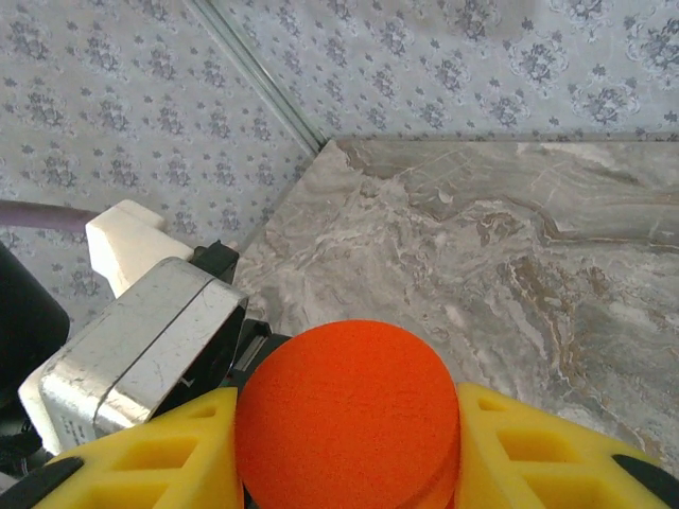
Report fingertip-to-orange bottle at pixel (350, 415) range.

1.7 centimetres

